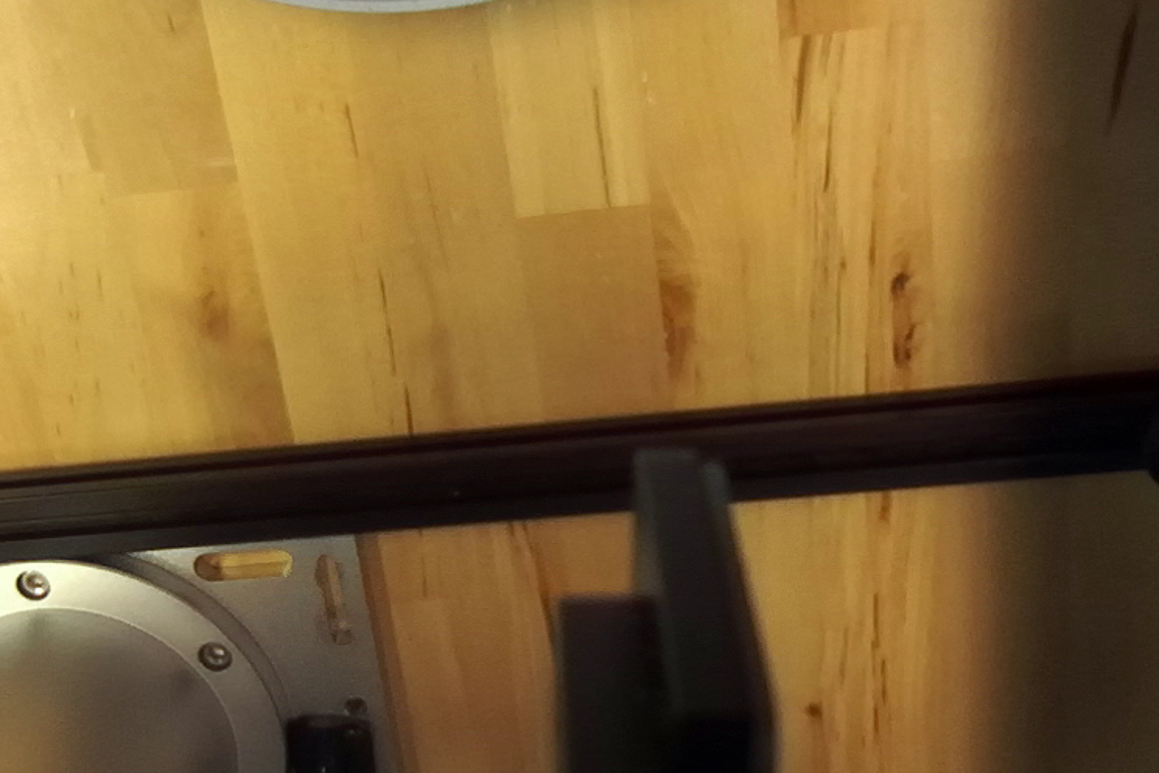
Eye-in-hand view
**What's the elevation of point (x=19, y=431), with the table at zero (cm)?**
0.0 cm

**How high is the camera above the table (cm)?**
42.0 cm

